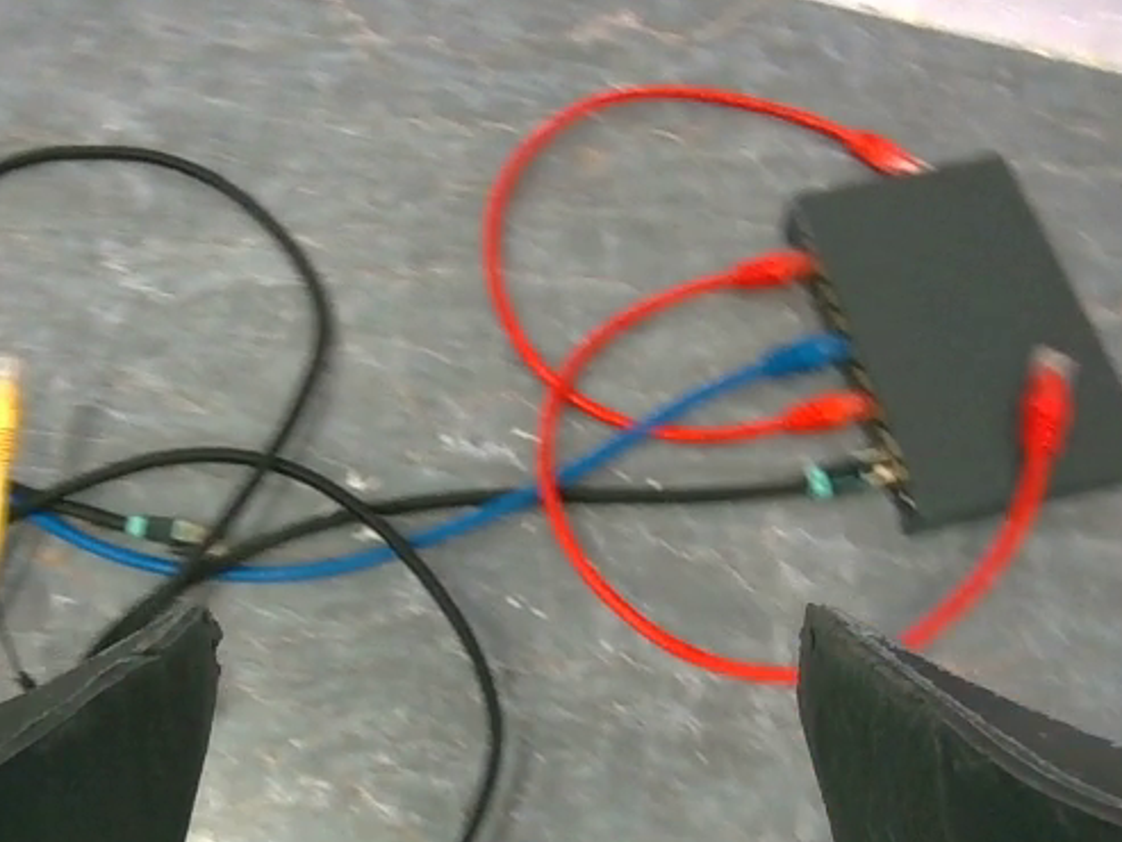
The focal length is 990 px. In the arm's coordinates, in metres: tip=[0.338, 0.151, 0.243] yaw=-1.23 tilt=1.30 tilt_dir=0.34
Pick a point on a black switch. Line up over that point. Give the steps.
Black switch: pixel (966, 342)
Where the gripper would land: (524, 813)
Offset right in the image ≈ 0.184 m
Offset up in the image ≈ 0.183 m
Image right, in the arm's axes = (cos(yaw), sin(yaw)) = (cos(-1.23), sin(-1.23)) = (0.334, -0.942)
Image up, in the arm's axes = (-sin(yaw), cos(yaw)) = (0.942, 0.334)
Move = offset right × image right + offset up × image up = 0.184 × (0.334, -0.942) + 0.183 × (0.942, 0.334) = (0.234, -0.112) m
Goal = tip + move = (0.338, 0.151) + (0.234, -0.112) = (0.572, 0.039) m
Length of the move = √(0.234² + (-0.112)²) = 0.259 m
Lined up already (within 0.02 m)? 0.259 ≥ 0.02, so no
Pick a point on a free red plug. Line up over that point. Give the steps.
Free red plug: pixel (1045, 394)
Where the gripper would land: (524, 813)
Offset right in the image ≈ 0.204 m
Offset up in the image ≈ 0.151 m
Image right, in the arm's axes = (cos(yaw), sin(yaw)) = (cos(-1.23), sin(-1.23)) = (0.334, -0.942)
Image up, in the arm's axes = (-sin(yaw), cos(yaw)) = (0.942, 0.334)
Move = offset right × image right + offset up × image up = 0.204 × (0.334, -0.942) + 0.151 × (0.942, 0.334) = (0.210, -0.142) m
Goal = tip + move = (0.338, 0.151) + (0.210, -0.142) = (0.548, 0.009) m
Length of the move = √(0.210² + (-0.142)²) = 0.254 m
Lined up already (within 0.02 m)? 0.254 ≥ 0.02, so no
